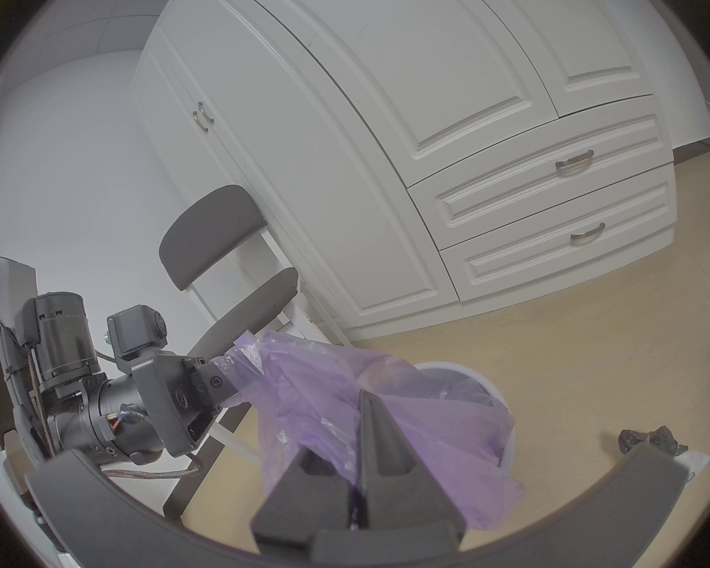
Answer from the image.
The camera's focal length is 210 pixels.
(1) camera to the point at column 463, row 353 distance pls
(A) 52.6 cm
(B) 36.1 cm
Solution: A
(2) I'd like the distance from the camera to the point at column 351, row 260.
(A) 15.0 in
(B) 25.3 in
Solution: B
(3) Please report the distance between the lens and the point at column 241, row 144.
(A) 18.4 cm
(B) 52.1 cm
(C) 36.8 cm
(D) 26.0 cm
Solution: B
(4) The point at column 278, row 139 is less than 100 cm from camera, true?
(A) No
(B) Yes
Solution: B
